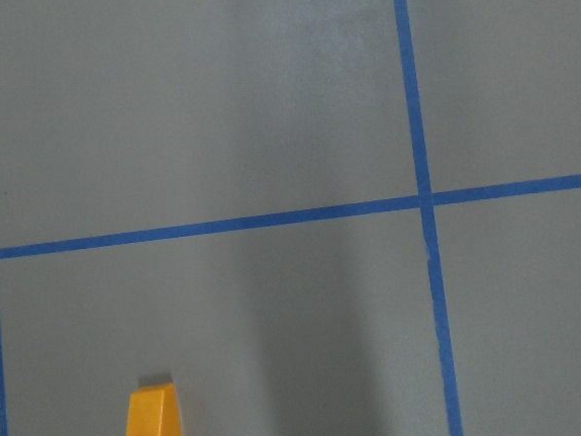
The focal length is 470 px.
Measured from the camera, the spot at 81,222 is 42.5 centimeters away.
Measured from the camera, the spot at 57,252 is 42.9 centimeters away.
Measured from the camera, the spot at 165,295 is 40.8 centimeters away.
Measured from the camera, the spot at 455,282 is 36.4 centimeters away.
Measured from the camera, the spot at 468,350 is 36.1 centimeters away.
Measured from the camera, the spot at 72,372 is 42.3 centimeters away.
